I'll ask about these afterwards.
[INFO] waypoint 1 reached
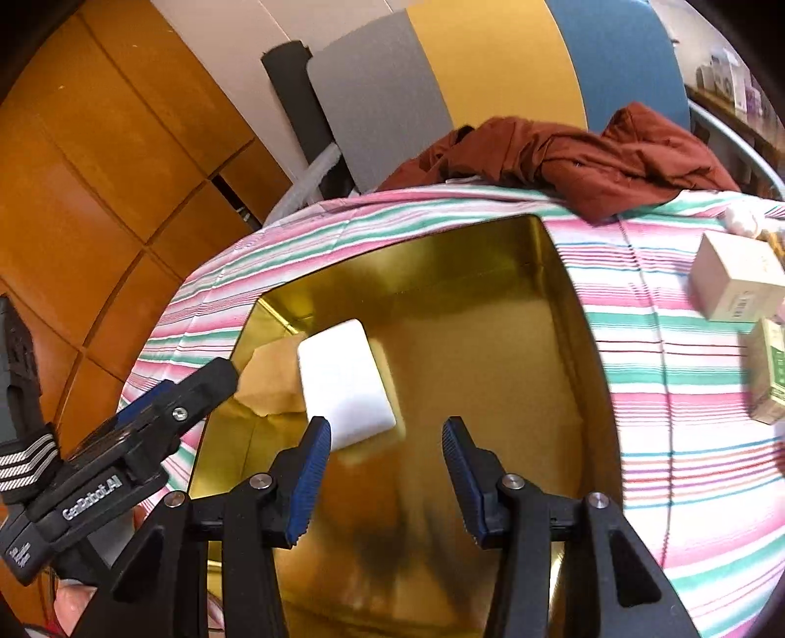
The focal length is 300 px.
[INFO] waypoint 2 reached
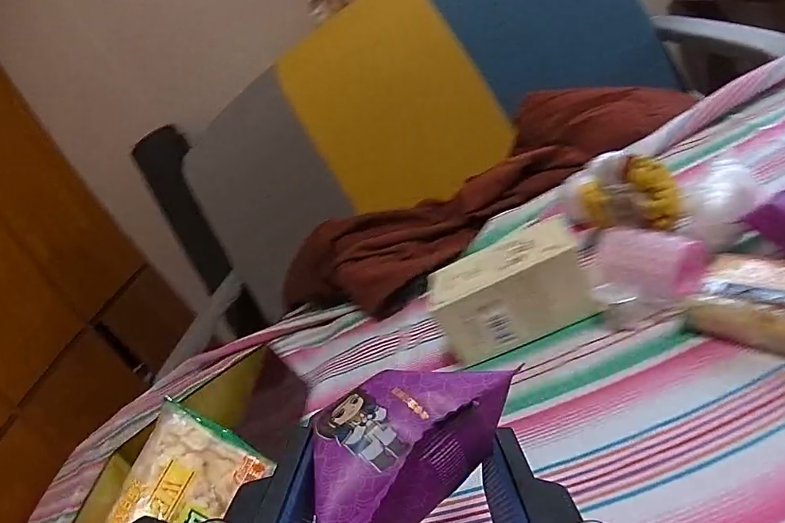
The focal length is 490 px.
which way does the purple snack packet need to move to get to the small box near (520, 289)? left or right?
right
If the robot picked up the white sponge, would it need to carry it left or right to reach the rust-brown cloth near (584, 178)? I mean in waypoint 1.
right
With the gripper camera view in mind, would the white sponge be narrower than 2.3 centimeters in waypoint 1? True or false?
false
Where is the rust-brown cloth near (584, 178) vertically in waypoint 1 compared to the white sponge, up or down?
up
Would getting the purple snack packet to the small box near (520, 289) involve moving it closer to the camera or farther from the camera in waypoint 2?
farther
